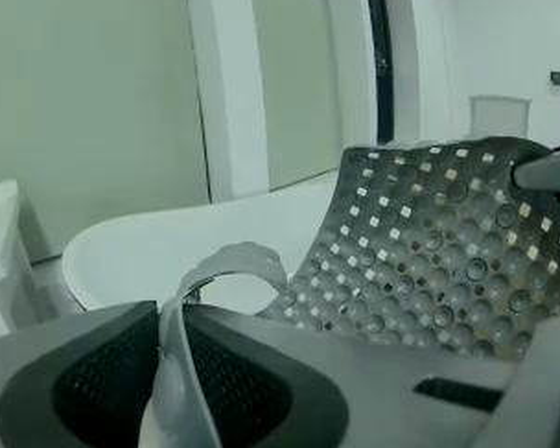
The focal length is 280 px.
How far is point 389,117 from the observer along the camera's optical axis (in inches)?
94.89

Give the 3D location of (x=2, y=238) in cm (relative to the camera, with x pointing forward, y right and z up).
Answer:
(34.8, -48.9, -5.4)

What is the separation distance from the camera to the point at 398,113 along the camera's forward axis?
2.379 meters

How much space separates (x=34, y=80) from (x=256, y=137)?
0.940 m

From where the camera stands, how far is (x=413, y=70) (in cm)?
217.1

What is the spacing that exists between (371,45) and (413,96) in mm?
852

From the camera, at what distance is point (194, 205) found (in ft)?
4.198

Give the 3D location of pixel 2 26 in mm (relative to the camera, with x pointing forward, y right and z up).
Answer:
(461, -869, 654)

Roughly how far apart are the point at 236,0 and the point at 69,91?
0.780 metres

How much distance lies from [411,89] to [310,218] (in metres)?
1.660

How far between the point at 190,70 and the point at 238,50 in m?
0.227

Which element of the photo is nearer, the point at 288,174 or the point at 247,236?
the point at 247,236

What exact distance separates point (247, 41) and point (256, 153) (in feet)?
1.603

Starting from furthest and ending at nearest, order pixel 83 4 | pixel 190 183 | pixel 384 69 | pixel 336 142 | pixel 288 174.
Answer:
pixel 384 69, pixel 336 142, pixel 288 174, pixel 190 183, pixel 83 4

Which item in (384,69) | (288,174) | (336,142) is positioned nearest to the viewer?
(288,174)

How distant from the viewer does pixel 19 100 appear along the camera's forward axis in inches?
23.63

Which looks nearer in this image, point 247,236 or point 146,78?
point 146,78

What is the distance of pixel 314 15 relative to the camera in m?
1.448

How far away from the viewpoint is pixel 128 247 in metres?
0.787

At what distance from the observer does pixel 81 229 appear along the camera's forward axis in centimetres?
93.0

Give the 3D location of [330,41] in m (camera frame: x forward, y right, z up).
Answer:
(1.602, 0.390, 1.095)

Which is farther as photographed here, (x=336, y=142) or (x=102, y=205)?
(x=336, y=142)

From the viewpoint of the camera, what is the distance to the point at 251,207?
1189 mm
